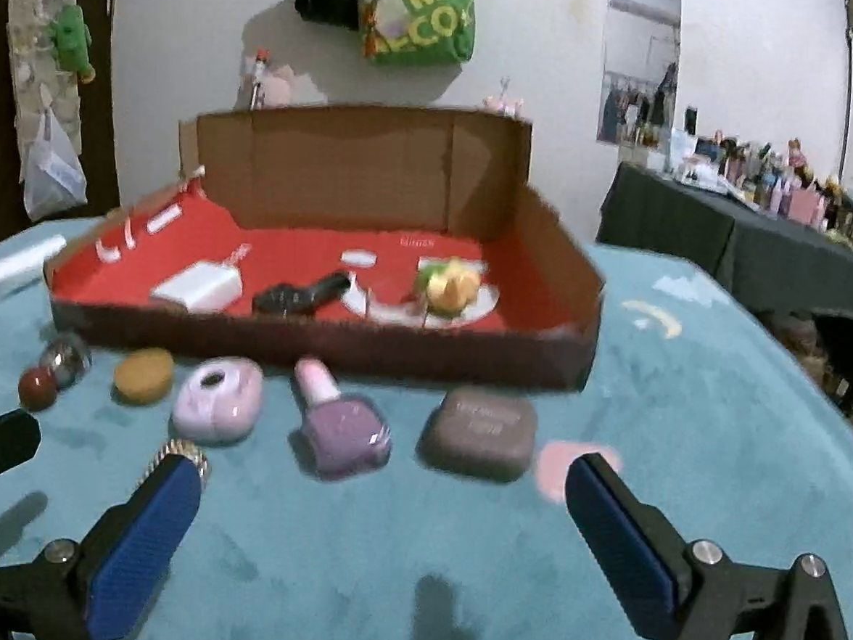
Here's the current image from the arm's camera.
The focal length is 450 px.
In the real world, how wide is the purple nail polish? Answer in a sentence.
The width of the purple nail polish is 3.3 cm.

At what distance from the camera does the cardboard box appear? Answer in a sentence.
The image puts the cardboard box at a depth of 43.2 cm.

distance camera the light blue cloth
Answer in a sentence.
Along the camera's viewing axis, the light blue cloth is 13.1 cm out.

